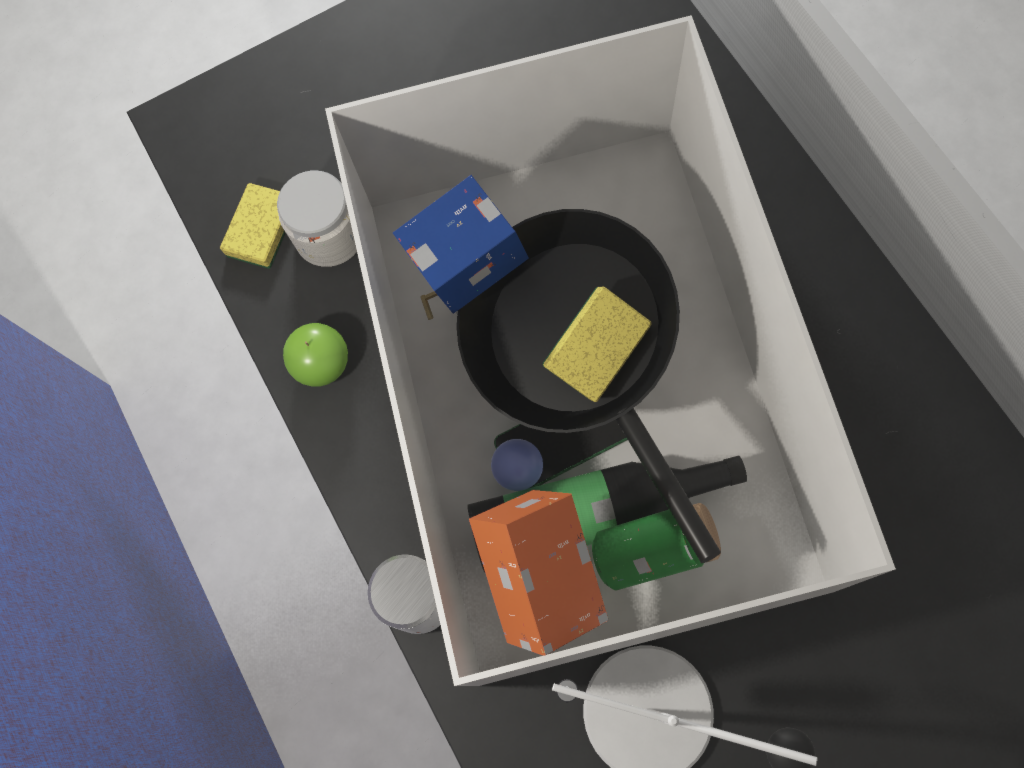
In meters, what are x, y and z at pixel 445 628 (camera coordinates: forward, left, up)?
(0.875, 0.059, -0.217)

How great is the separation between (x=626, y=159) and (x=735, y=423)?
0.364 m

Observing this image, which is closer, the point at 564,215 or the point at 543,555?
the point at 543,555

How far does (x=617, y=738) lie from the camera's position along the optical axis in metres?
1.033

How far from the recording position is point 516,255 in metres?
1.033

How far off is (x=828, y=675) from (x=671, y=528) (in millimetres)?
257

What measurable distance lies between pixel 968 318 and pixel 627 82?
46.3 cm

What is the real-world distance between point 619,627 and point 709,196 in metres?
0.499

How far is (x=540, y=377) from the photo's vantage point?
107.7 cm

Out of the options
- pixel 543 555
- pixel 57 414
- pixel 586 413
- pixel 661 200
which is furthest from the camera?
pixel 57 414

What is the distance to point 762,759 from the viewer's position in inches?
40.60

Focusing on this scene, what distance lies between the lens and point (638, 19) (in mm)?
1306

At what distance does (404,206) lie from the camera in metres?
1.243

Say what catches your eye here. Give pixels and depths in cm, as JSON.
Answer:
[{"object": "sponge", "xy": [255, 228], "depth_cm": 122.1}]

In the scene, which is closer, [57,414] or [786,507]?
[786,507]

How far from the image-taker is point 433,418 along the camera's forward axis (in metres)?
1.159

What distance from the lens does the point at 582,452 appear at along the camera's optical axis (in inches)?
44.40

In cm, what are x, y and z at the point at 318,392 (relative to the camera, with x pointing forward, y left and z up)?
(118.1, 23.1, -1.0)
